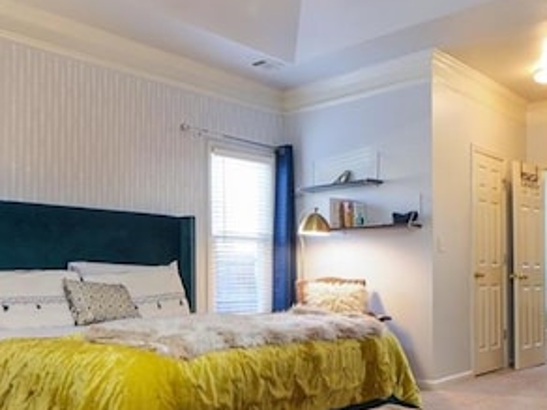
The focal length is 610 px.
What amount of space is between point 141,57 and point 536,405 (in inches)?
163

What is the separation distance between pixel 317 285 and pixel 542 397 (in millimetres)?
1991

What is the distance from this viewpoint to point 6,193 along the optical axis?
418cm

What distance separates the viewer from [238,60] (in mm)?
5431

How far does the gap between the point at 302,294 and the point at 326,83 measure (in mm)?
2089

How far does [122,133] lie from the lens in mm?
4960

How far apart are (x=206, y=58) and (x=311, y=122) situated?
1430 mm

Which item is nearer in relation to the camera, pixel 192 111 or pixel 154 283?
pixel 154 283

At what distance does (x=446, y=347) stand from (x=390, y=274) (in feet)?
2.53

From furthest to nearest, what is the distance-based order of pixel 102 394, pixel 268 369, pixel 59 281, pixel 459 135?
pixel 459 135 → pixel 59 281 → pixel 268 369 → pixel 102 394

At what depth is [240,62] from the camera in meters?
5.48

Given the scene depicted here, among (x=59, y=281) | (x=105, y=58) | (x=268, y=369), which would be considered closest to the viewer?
(x=268, y=369)

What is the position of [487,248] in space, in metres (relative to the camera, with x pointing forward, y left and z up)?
(6.30, -2.08, -0.42)

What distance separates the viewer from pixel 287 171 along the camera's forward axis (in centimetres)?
626

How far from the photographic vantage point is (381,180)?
18.7ft

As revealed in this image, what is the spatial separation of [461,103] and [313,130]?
141cm

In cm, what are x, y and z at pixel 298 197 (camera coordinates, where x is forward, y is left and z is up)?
(638, -24, 8)

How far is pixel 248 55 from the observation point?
17.3ft

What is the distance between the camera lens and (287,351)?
119 inches

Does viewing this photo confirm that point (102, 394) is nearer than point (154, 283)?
Yes

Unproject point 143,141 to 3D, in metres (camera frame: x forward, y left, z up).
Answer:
(5.12, 1.12, 0.55)

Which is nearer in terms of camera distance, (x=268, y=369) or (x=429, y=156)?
(x=268, y=369)

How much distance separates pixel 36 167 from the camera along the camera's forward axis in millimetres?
4365
